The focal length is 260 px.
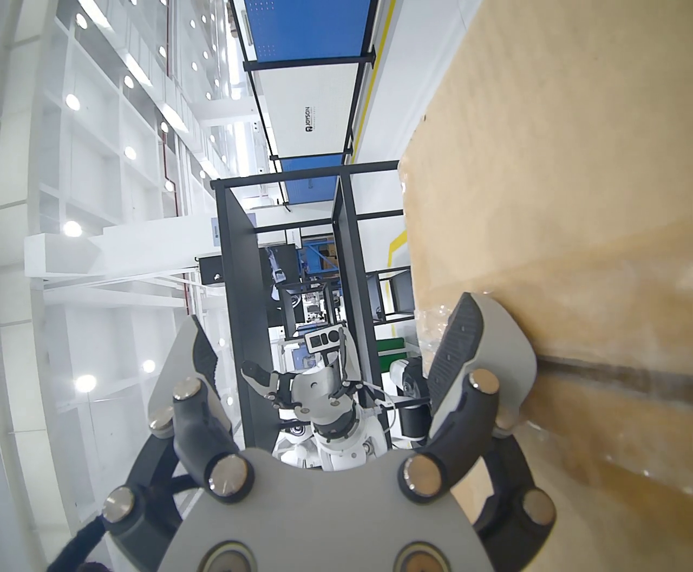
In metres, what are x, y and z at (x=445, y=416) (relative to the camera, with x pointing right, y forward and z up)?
(0.032, 0.076, -0.035)

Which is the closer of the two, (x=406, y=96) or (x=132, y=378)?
(x=406, y=96)

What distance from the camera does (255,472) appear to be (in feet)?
0.205

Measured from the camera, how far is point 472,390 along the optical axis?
7.2cm

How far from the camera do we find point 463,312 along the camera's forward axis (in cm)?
9.2

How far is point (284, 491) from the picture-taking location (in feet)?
0.197

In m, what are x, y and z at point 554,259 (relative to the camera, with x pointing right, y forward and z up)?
(0.060, 0.068, 0.010)

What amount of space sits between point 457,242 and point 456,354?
52mm

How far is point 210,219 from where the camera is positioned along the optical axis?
2784mm

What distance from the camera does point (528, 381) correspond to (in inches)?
2.89

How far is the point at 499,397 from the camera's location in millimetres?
75

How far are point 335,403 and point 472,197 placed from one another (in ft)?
0.893

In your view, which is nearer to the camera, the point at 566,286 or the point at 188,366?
the point at 566,286

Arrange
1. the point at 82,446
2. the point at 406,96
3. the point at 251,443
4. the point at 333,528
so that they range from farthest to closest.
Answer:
the point at 82,446 → the point at 406,96 → the point at 251,443 → the point at 333,528

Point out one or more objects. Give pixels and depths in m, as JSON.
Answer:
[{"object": "rectangular box", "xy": [569, 189], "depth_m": 0.060}]

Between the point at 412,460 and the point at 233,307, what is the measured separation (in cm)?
65.5

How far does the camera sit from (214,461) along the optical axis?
0.067 metres

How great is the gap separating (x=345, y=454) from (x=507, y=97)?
15.60 inches
